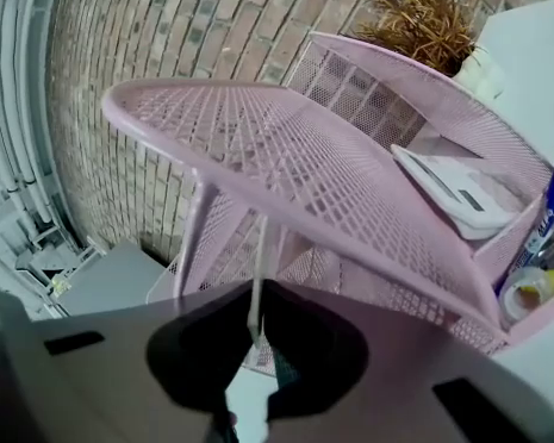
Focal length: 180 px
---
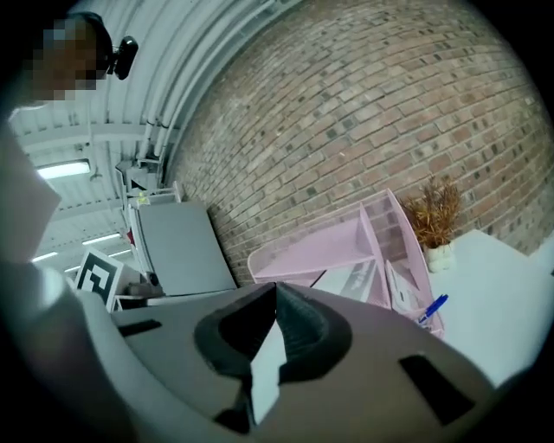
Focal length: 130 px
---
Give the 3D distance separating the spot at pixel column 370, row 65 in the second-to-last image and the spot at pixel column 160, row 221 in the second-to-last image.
About 0.873 m, straight-line.

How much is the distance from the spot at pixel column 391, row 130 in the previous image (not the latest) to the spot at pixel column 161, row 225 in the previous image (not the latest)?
Estimated: 0.910 m.

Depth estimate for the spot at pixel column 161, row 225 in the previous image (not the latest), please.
Depth: 0.733 m.

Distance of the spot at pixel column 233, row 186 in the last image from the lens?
0.822 m.

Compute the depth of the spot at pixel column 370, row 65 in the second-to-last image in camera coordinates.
The spot at pixel column 370, row 65 in the second-to-last image sits about 0.164 m away.

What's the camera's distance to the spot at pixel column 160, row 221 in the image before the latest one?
0.714 m from the camera.

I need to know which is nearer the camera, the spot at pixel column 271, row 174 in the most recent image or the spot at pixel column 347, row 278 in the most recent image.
The spot at pixel column 347, row 278 in the most recent image is the nearer one.

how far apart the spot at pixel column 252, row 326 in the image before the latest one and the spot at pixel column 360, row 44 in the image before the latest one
I'd say 0.257 m.

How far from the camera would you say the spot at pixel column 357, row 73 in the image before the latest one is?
Depth: 0.283 m.

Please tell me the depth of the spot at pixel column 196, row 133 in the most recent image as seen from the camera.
Maybe 1.005 m.

